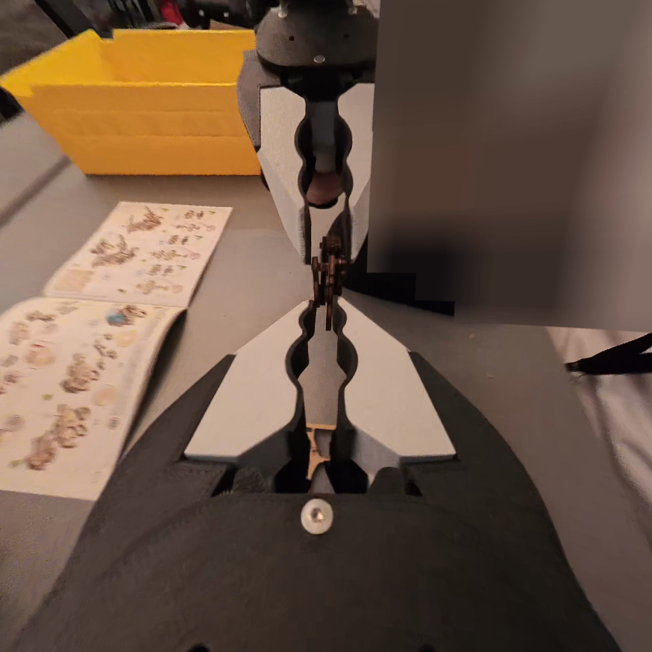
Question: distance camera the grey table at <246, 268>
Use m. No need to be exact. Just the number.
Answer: 0.28

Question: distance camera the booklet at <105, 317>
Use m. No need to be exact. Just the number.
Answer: 0.23

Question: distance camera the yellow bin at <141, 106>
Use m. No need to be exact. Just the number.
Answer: 0.30

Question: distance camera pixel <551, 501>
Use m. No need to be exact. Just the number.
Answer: 0.18

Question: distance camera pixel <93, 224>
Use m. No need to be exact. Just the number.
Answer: 0.32

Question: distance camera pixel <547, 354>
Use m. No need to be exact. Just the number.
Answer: 0.23

